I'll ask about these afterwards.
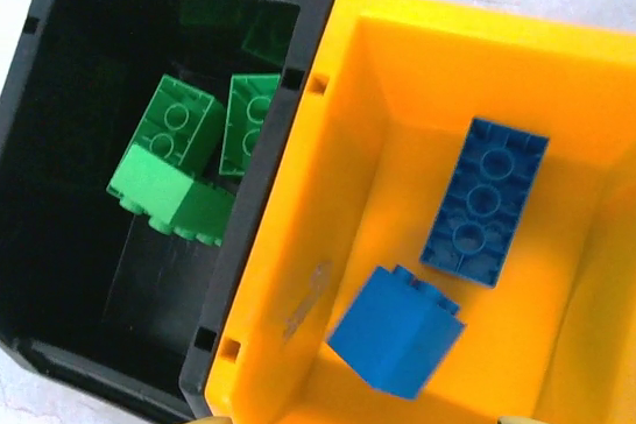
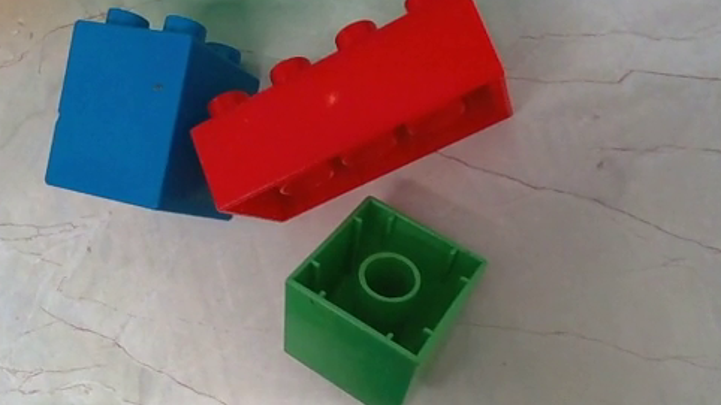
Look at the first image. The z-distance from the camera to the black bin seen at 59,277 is 21 cm.
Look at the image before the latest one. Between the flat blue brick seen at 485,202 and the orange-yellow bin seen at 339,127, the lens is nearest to the orange-yellow bin.
